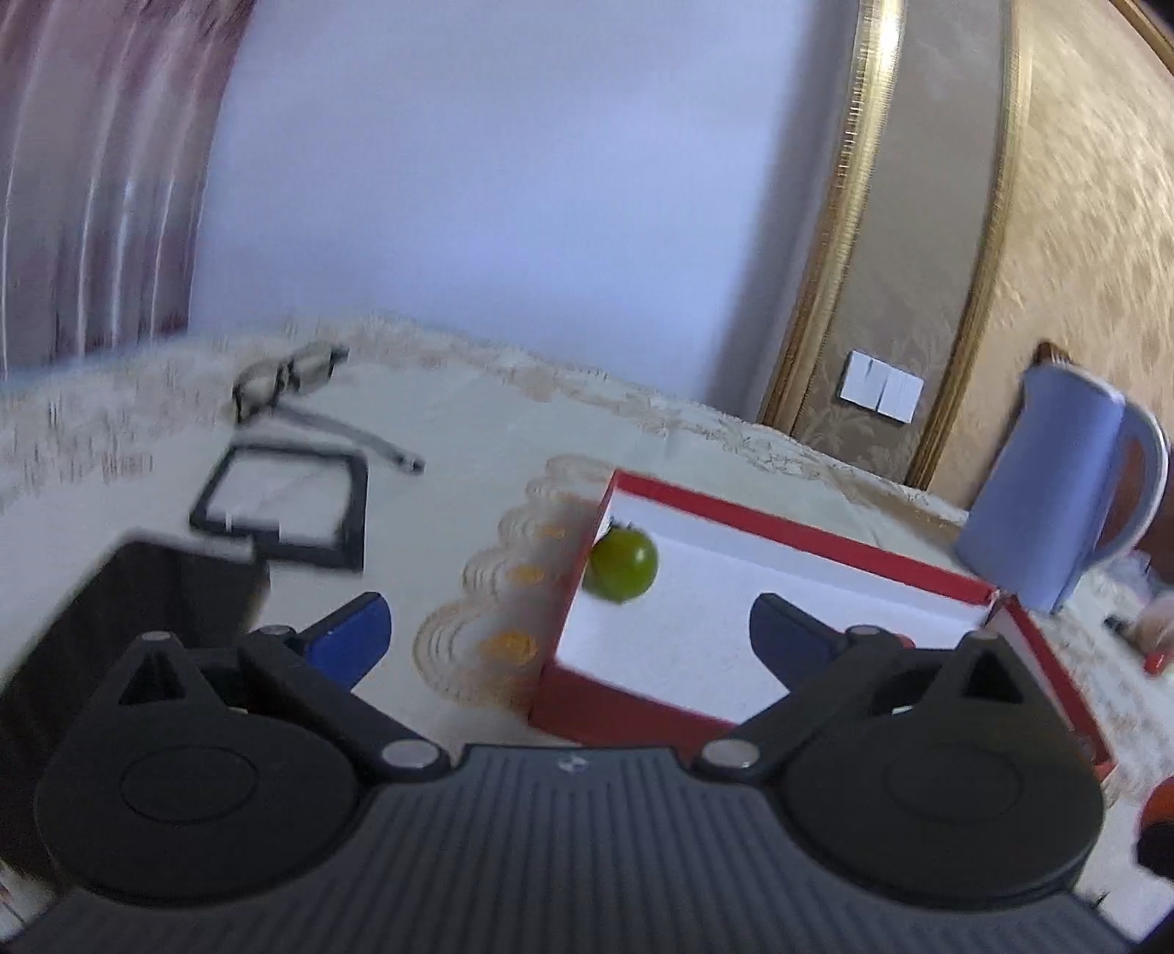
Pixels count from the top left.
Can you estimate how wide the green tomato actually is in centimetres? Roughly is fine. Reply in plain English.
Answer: 3 cm
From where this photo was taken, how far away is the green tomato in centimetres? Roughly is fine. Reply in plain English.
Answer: Roughly 25 cm from the viewpoint.
